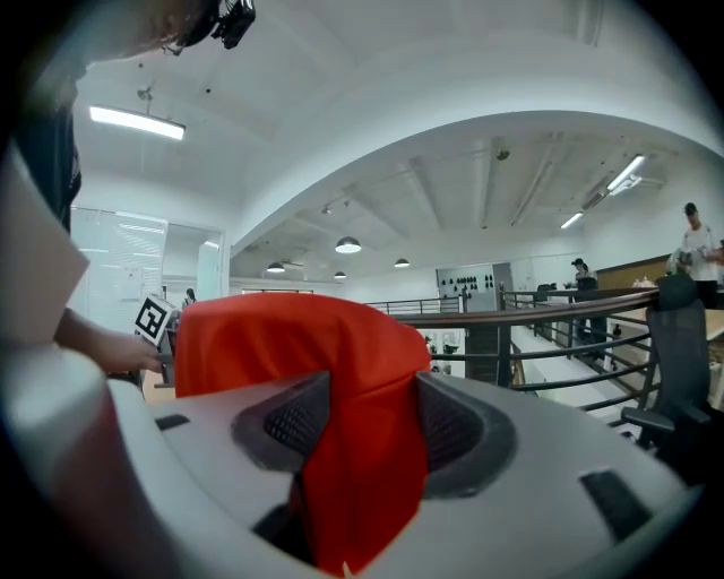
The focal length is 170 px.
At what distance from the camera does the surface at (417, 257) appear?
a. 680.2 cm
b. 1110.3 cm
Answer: a.
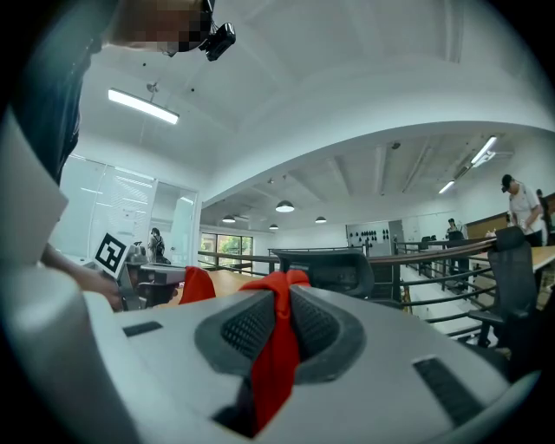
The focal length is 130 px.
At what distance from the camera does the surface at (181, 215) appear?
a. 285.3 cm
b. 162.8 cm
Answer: a.
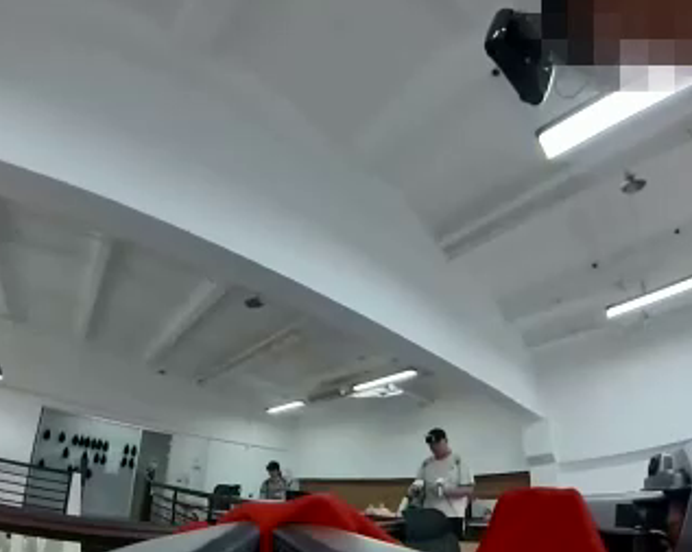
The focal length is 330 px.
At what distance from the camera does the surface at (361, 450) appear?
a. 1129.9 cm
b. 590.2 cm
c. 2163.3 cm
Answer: b.
